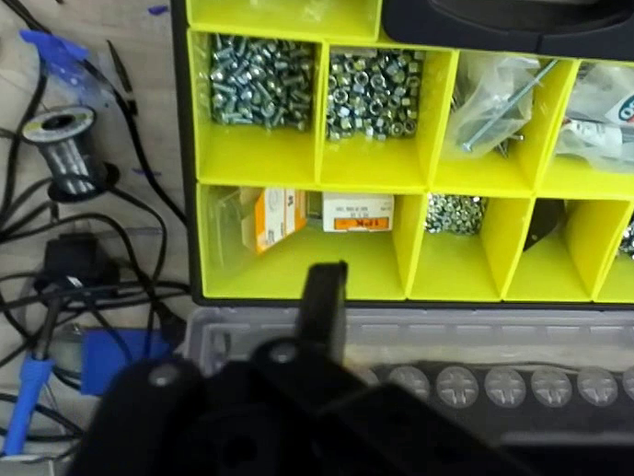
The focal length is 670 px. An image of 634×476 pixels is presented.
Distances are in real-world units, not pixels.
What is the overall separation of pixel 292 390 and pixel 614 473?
4.8cm

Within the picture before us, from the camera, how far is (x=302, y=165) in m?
0.492

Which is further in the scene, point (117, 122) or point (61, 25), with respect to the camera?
point (117, 122)

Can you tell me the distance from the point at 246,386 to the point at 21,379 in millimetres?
676

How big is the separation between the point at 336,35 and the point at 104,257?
321mm

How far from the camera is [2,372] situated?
713 millimetres

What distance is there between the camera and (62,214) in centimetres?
60.5

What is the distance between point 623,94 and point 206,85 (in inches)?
11.56

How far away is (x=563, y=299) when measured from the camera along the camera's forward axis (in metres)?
0.558

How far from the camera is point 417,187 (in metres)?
0.481

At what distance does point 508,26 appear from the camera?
0.397 metres

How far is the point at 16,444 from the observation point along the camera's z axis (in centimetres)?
70.1

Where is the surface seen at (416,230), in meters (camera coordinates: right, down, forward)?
(0.076, -0.006, 0.513)

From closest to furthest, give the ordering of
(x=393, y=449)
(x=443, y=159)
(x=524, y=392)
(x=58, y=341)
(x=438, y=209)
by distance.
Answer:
(x=393, y=449) < (x=443, y=159) < (x=524, y=392) < (x=438, y=209) < (x=58, y=341)

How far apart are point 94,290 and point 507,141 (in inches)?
14.83

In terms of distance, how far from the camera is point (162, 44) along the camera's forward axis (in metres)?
0.514

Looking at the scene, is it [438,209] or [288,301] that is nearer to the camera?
[288,301]

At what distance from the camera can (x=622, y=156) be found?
1.532ft

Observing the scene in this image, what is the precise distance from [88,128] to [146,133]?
0.051 meters

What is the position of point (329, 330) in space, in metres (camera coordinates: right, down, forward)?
(0.003, 0.017, 0.127)

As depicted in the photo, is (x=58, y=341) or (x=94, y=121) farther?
(x=58, y=341)

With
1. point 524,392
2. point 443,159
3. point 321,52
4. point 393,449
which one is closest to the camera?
point 393,449

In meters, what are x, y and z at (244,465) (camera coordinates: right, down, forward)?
(-0.012, 0.039, 0.118)
